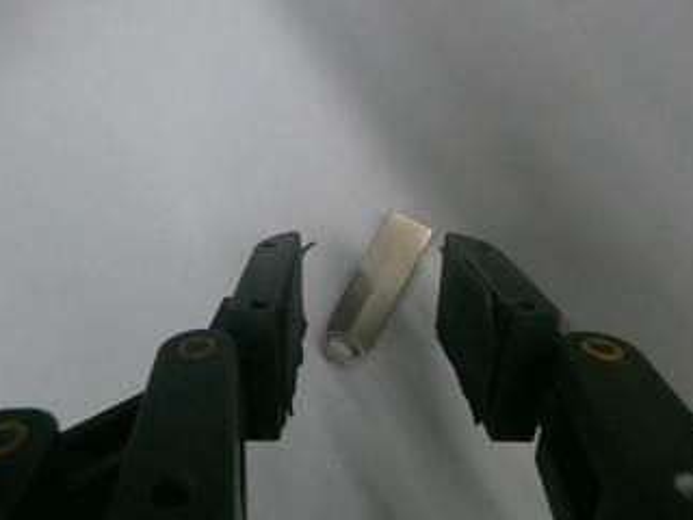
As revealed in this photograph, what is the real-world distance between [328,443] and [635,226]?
0.093 metres

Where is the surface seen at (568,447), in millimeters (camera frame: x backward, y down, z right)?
(-63, 25, 29)

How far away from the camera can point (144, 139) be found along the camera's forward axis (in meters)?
0.130

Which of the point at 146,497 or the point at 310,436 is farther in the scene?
the point at 310,436

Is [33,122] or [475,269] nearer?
[475,269]

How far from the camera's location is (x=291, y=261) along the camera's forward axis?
90 mm

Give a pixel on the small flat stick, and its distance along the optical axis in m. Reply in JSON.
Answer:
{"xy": [380, 284], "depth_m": 0.118}

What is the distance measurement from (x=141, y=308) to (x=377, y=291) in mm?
63

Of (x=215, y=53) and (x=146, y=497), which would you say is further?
(x=215, y=53)

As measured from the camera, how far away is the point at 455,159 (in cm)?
12.3

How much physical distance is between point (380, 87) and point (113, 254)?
0.085 meters

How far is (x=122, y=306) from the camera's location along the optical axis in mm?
124

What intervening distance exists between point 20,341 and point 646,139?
17.2 cm

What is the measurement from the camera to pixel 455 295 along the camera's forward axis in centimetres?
9.0

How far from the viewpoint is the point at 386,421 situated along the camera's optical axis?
0.380 feet

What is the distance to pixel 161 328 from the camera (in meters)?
0.123

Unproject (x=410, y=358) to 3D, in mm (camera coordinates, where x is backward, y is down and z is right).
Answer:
(-117, 24, 16)

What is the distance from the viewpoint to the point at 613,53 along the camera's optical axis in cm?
12.3
